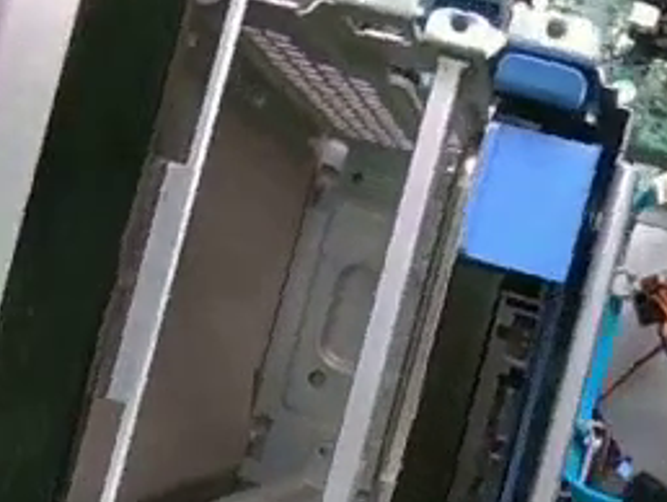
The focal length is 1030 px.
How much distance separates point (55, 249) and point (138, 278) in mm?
15

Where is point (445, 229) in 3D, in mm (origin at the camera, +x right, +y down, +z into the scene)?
(23, -4, 207)

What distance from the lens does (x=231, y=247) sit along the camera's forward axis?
29.6 centimetres

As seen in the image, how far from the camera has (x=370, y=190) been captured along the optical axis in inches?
14.37

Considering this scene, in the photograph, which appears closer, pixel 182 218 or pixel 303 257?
pixel 182 218

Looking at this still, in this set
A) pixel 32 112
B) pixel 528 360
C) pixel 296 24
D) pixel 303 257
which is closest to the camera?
pixel 528 360

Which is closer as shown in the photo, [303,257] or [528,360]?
[528,360]

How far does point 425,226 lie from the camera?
20.5 centimetres

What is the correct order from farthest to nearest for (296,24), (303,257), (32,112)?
(32,112), (303,257), (296,24)

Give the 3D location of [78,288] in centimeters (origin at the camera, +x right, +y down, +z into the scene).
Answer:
(-4.5, 0.7, 19.5)

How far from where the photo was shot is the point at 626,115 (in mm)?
203

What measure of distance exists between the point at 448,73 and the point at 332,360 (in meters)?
0.18

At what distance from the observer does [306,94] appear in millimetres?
297

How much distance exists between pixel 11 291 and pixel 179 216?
0.107 ft

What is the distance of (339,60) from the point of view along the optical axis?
24.3cm

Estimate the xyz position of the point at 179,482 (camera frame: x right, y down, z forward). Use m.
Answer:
(-0.042, 0.064, 0.289)

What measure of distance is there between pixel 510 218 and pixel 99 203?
75 mm

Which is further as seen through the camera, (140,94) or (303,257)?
(303,257)

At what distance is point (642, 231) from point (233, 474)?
0.16 m

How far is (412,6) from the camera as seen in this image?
0.20 m

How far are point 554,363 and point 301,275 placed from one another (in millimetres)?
177

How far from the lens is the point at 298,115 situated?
323mm

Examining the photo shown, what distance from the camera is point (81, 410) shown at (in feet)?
0.64
